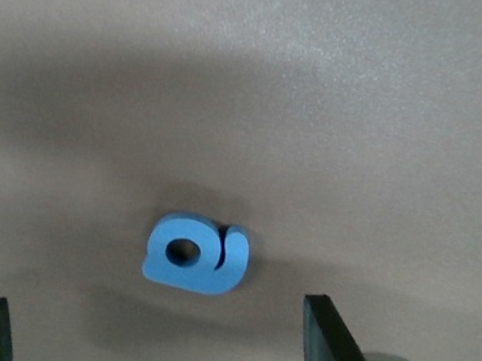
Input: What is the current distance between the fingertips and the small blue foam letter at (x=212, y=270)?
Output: About 0.021 metres from the small blue foam letter at (x=212, y=270).
